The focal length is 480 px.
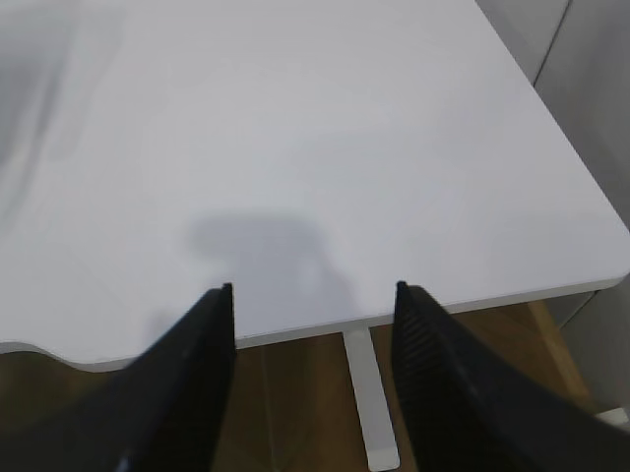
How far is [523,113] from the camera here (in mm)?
455

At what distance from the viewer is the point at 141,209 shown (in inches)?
15.35

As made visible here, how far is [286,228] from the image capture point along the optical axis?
1.247 feet

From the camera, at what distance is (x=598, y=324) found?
1117mm

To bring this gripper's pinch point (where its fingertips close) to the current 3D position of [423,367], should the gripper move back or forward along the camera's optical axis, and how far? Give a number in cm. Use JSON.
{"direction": "back", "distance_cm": 2.5}

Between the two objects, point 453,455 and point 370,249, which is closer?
point 453,455

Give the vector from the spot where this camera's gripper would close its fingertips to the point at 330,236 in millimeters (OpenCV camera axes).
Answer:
(11, -11, 255)

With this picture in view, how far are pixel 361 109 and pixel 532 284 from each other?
217 millimetres

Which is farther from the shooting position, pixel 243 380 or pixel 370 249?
pixel 243 380

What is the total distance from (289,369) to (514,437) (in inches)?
49.91

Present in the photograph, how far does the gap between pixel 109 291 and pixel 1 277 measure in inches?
3.20

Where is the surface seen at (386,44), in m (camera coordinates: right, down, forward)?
(0.074, -0.184, 0.515)

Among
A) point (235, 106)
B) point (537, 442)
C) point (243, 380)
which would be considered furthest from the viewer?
point (243, 380)

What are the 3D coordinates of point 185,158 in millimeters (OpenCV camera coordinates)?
(-114, -52, 421)

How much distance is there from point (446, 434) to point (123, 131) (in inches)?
16.65

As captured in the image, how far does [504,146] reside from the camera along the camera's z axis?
0.431 m

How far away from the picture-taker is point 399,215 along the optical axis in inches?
15.24

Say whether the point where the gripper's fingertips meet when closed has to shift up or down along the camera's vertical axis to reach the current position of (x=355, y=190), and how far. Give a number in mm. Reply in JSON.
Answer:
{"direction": "up", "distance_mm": 49}

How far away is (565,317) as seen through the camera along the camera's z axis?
1.252 metres

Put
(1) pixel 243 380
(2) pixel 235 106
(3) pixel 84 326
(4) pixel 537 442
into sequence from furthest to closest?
(1) pixel 243 380 > (2) pixel 235 106 > (3) pixel 84 326 > (4) pixel 537 442

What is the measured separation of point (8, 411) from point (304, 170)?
1.067 meters

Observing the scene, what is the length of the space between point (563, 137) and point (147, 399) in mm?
453

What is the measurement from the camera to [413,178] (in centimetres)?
41.0

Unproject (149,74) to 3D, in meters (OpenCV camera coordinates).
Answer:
(-0.167, -0.143, 0.485)

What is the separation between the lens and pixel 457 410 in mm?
77

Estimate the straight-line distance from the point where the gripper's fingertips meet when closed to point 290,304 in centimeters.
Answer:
22.5

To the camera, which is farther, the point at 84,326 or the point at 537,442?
the point at 84,326
